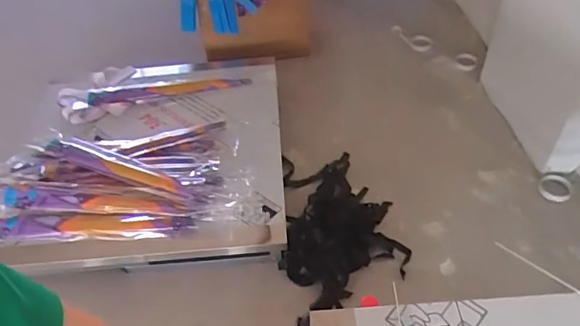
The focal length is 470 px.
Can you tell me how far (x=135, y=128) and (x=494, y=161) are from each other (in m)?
1.042

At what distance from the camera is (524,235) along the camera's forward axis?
3.957 ft

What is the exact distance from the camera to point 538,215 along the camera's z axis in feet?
3.979

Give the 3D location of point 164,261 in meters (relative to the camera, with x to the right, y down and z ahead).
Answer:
(-0.300, 0.235, 1.127)

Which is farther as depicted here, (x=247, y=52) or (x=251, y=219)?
(x=247, y=52)

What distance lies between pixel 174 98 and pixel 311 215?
565 millimetres

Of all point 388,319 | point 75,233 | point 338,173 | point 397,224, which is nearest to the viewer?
point 388,319

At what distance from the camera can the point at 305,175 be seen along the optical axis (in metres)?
1.402

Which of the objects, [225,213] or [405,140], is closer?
[225,213]

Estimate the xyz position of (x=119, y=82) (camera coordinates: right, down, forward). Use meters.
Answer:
(-0.539, -0.254, 1.487)

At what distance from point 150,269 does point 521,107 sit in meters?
1.401

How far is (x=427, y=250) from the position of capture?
115.9 cm

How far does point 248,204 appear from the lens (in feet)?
3.779

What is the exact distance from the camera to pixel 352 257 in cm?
114.1

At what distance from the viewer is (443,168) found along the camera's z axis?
1.356 metres

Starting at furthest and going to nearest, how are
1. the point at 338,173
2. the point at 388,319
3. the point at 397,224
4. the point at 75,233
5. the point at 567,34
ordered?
the point at 567,34, the point at 338,173, the point at 397,224, the point at 75,233, the point at 388,319

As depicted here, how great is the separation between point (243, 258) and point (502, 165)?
0.771 metres

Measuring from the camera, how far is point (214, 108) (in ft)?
4.614

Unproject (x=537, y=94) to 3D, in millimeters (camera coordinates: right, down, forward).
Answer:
(885, -245, 1683)

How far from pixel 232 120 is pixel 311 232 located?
1.327ft

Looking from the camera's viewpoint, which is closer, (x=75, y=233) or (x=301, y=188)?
(x=75, y=233)

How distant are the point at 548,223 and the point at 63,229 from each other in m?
1.200

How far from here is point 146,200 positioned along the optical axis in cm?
115.5
